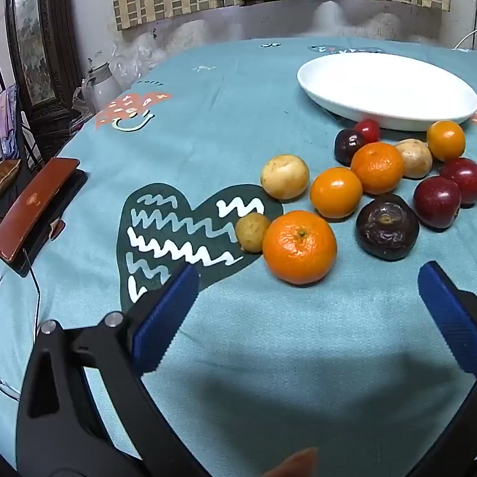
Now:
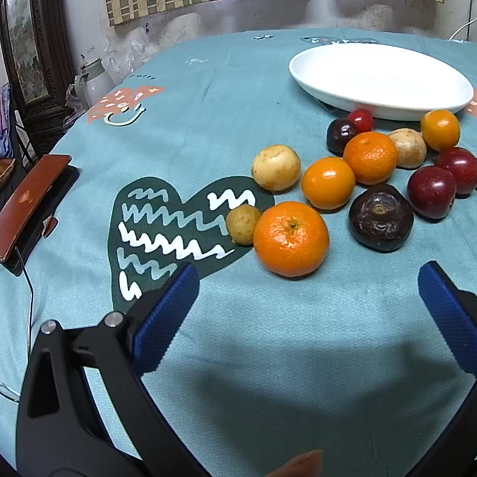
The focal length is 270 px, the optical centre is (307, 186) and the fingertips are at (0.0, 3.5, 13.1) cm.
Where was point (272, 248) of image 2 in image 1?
[281, 256]
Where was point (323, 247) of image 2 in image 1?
[331, 256]
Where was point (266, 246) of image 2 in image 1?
[275, 254]
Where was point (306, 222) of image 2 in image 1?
[314, 231]
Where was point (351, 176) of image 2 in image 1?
[358, 186]
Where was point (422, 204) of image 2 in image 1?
[427, 214]
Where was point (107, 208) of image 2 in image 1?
[115, 213]
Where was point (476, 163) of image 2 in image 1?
out of view
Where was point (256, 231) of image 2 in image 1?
[265, 239]
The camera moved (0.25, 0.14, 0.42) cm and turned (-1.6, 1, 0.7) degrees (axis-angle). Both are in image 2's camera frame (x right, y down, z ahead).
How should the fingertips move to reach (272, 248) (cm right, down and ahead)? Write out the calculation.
Match in image 1: (281, 256)
Lens distortion: small
Corrected for the turn = (281, 256) rotated by (1.6, -1, -0.7) degrees = (277, 248)
Disparity in x = 277 - 272 = 5 px, too small to triangulate
Depth ~ 14.6 cm
Right of the camera = (x - centre x) * depth / focal length = (272 - 307) * 14.6 / 270 = -1.9 cm
Down from the camera = (y - centre y) * depth / focal length = (248 - 186) * 14.6 / 270 = 3.4 cm
Offset = (right, down, depth) - fingertips = (-1.9, 3.4, 14.6) - (0.0, 3.5, 13.1) = (-1.9, -0.1, 1.5) cm
Between the fingers? no
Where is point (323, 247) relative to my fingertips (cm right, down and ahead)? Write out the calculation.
Match in image 1: (331, 256)
Lens distortion: small
Corrected for the turn = (331, 256) rotated by (1.6, -1, -0.7) degrees = (327, 248)
Disparity in x = 327 - 323 = 4 px, too small to triangulate
Depth ~ 15.2 cm
Right of the camera = (x - centre x) * depth / focal length = (323 - 307) * 15.2 / 270 = 0.9 cm
Down from the camera = (y - centre y) * depth / focal length = (247 - 186) * 15.2 / 270 = 3.4 cm
Offset = (right, down, depth) - fingertips = (0.9, 3.4, 15.2) - (0.0, 3.5, 13.1) = (0.9, -0.1, 2.1) cm
Between the fingers? no
